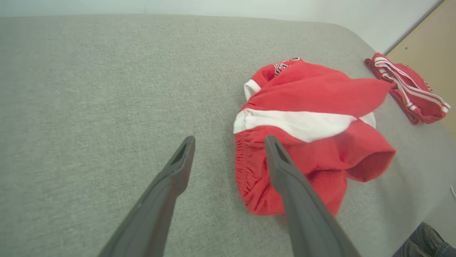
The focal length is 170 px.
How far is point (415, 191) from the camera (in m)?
0.246
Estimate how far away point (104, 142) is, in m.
0.155
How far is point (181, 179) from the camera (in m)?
0.084
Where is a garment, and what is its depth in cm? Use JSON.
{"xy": [313, 132], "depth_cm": 15.2}
